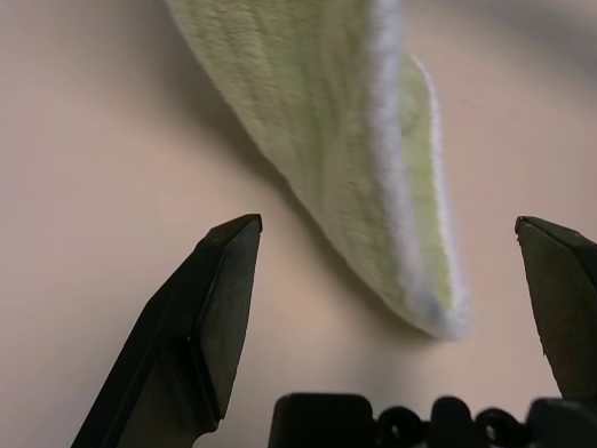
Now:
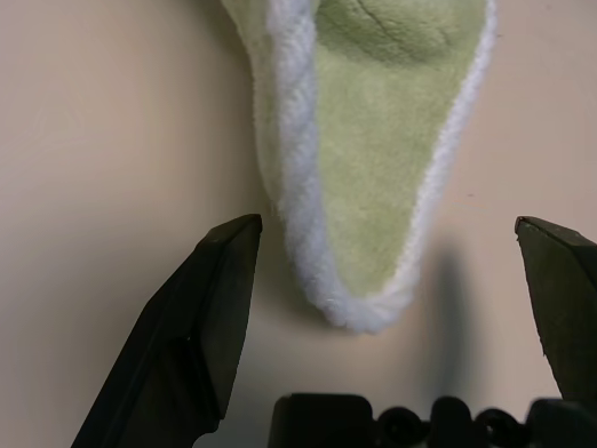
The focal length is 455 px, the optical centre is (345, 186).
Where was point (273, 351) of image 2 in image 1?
[293, 368]
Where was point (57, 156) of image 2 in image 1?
[121, 245]
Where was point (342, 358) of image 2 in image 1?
[343, 368]
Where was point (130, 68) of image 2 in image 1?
[163, 173]
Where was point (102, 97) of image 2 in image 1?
[146, 198]
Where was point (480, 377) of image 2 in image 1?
[448, 371]
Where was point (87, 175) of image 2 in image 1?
[144, 256]
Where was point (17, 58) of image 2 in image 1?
[82, 177]
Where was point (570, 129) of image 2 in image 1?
[501, 175]
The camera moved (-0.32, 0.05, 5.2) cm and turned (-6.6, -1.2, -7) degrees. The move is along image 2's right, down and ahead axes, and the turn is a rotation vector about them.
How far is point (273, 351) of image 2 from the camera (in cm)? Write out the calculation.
Match in image 1: (293, 368)
Lens distortion: small
Without the rotation = (293, 368) rotated by (6.6, 1.2, 7) degrees = (287, 303)
Parallax in y = 303 - 351 = -48 px
Pixels from centre = 303 - 186 = 117 px
Depth = (focal length · move down - pixels from centre · move ahead) / parallax = (455 · 0.05 - 117 · 5.2) / (-48) = (22.75 - 608.4) / (-48) = -585.65 / (-48) = 12.2 cm
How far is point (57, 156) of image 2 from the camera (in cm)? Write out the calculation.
Match in image 1: (121, 245)
Lens distortion: small
Without the rotation = (121, 245) rotated by (6.6, 1.2, 7) degrees = (131, 165)
Parallax in x = 131 - 57 = 74 px
Pixels from centre = 131 - 345 = -214 px
Depth = (focal length · move right - pixels from centre · move ahead) / parallax = (455 · (-0.32) - (-214) · 5.2) / 74 = (-145.6 - (-1112.8)) / 74 = 967.2 / 74 = 13.1 cm
